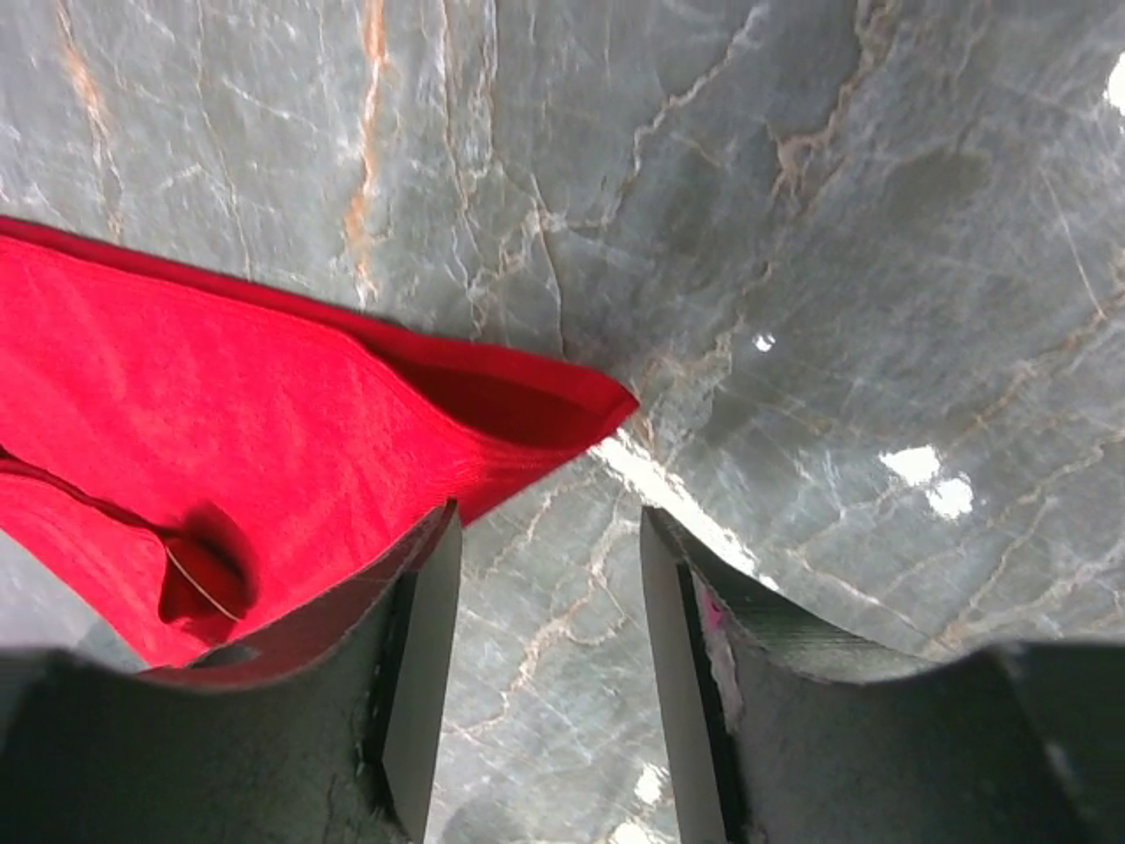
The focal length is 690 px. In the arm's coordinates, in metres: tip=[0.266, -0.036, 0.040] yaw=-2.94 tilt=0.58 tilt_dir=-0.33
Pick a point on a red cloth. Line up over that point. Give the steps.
Red cloth: pixel (255, 431)
Where the gripper would land: (610, 448)
Offset right in the image ~ -0.136 m
Offset up in the image ~ -0.037 m (as if seen from straight overhead; perspective puts the point's pixel above the landing spot)
Image right, in the arm's axes = (cos(yaw), sin(yaw)) = (cos(-2.94), sin(-2.94)) = (-0.980, -0.200)
Image up, in the arm's axes = (-sin(yaw), cos(yaw)) = (0.200, -0.980)
Move = offset right * image right + offset up * image up = -0.136 * (-0.980, -0.200) + (-0.037) * (0.200, -0.980) = (0.126, 0.063) m
New position = tip + move = (0.266, -0.036) + (0.126, 0.063) = (0.392, 0.027) m
Distance to move = sqrt(0.126**2 + 0.063**2) = 0.141 m
Lined up before the move (within 0.02 m)? 0.141 >= 0.02, so no
